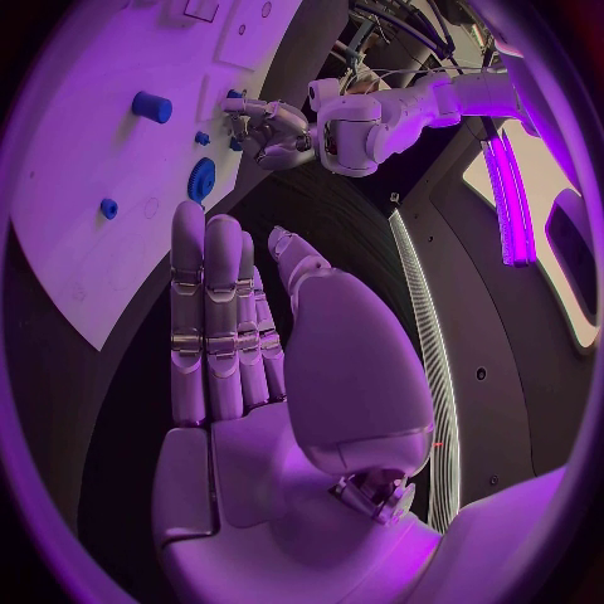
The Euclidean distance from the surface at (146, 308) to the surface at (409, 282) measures 100.6 inches.
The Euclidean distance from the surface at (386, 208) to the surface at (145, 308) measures 138.4 inches.
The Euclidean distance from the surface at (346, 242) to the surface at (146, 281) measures 62.2 inches.
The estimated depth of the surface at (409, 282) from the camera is 79.6 inches.
